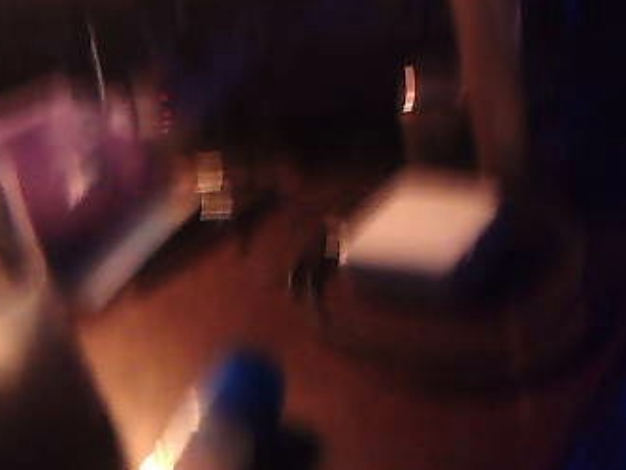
The range from the camera to point column 276, row 97 is 0.846 m.
From the viewpoint of this photo, point column 42, row 221 is 0.597 m away.
From where the picture was taken, point column 449, row 176 is about 0.577 m away.
